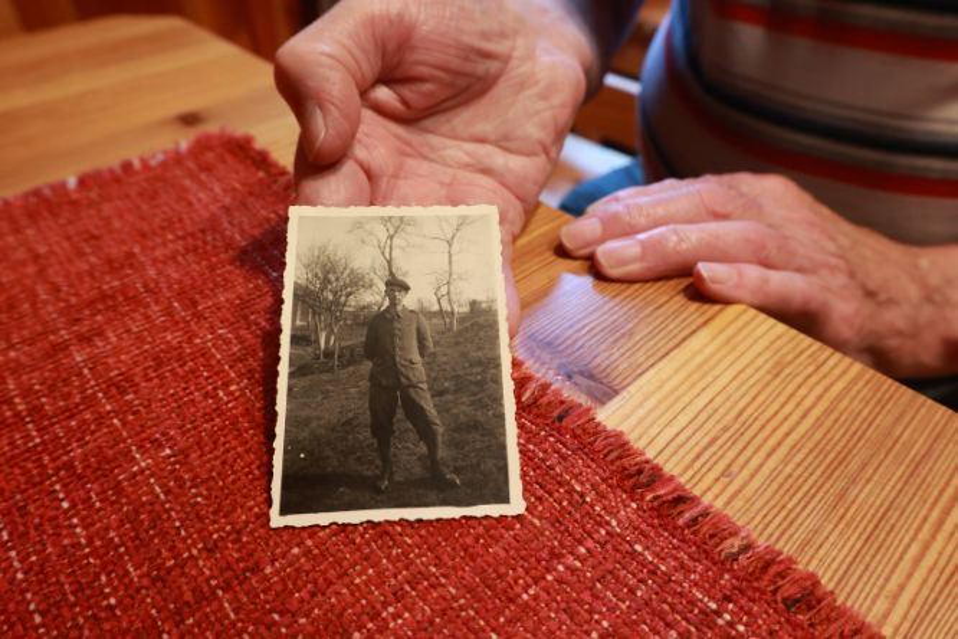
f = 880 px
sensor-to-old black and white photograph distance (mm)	233
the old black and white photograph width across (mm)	61
